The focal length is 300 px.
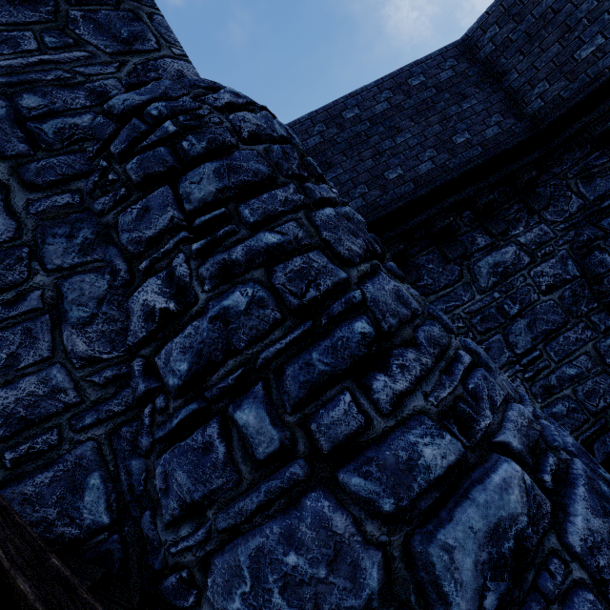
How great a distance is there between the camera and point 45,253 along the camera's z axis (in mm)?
2484

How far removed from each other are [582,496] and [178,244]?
3.36 m

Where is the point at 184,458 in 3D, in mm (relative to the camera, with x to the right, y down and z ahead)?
(-785, 1002, 1986)

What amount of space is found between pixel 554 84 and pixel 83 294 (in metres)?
8.05

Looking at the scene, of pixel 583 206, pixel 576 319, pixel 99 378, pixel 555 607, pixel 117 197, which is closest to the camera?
pixel 555 607

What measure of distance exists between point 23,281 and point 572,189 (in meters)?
8.53

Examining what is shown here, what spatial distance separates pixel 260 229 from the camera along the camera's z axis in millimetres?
2574

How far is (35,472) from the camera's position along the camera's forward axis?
202 cm

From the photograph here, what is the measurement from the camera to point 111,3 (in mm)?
3545

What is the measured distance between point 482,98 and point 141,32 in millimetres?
5934

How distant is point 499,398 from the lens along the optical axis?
2.34 metres

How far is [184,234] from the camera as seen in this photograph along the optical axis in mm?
2436

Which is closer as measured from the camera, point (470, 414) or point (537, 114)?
point (470, 414)

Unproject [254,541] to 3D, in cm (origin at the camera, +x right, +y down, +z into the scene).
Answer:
(-28, 132, 171)

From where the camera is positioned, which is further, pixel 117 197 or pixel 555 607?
pixel 117 197

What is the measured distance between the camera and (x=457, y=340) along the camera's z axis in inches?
105

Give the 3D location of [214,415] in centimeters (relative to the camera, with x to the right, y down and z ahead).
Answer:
(-61, 74, 205)

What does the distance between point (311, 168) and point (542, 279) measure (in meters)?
5.17

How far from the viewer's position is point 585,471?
7.11 feet

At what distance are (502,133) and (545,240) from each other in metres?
2.19

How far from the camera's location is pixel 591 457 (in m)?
2.47

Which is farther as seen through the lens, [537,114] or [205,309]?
[537,114]

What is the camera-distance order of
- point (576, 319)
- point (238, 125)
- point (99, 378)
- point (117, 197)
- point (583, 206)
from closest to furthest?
point (99, 378), point (117, 197), point (238, 125), point (576, 319), point (583, 206)
